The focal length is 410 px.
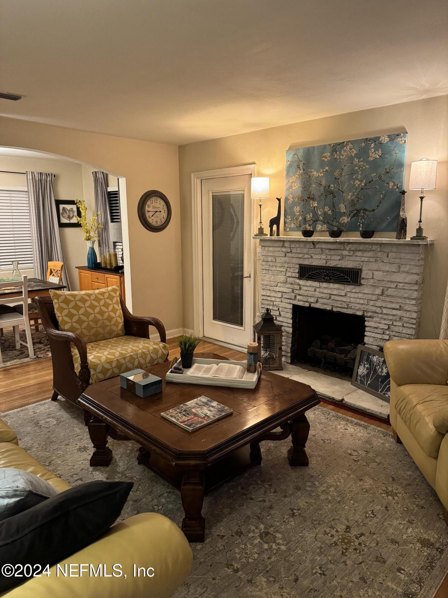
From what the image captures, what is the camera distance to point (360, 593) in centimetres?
168

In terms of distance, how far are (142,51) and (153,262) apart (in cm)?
316

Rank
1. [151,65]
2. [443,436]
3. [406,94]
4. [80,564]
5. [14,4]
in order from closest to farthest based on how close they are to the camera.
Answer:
[80,564]
[14,4]
[443,436]
[151,65]
[406,94]

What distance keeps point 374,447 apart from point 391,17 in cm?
248

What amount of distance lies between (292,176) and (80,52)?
234 centimetres

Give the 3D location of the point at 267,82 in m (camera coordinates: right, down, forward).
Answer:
(0.29, -1.46, 2.78)

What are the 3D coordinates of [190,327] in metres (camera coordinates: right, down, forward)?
(-0.46, 0.39, 5.62)

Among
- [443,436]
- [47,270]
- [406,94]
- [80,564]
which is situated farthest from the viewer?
[47,270]

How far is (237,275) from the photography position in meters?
4.91

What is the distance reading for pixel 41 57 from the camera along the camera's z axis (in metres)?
2.33

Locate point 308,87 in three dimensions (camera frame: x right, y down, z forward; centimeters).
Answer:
(59, -149, 289)

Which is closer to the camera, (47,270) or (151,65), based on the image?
(151,65)

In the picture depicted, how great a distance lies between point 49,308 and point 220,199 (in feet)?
7.94

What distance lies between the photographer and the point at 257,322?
175 inches

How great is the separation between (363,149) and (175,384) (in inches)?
99.6

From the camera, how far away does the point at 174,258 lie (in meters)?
5.47

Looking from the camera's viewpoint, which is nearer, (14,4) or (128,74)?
(14,4)

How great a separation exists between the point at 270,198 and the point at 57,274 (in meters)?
3.54

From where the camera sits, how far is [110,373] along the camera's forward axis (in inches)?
125

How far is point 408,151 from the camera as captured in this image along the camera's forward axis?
3303 mm

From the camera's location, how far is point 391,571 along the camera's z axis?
1.79 meters

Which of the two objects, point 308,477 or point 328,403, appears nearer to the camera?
point 308,477

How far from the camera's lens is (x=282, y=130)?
4.16 m
